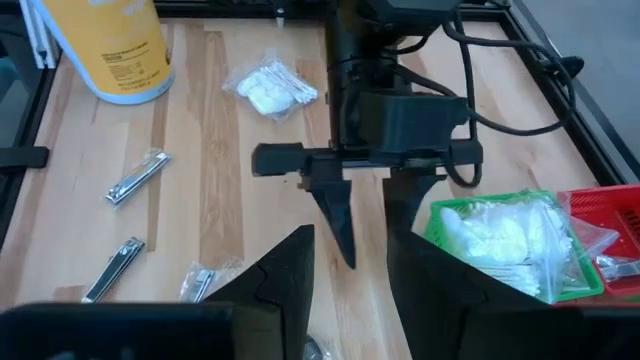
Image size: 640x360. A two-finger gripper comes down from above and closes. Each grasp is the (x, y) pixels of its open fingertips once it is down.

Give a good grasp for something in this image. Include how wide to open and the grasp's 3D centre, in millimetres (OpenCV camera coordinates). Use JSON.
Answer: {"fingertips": [[102, 260], [132, 277]], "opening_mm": 36, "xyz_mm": [-202, 87, 320]}

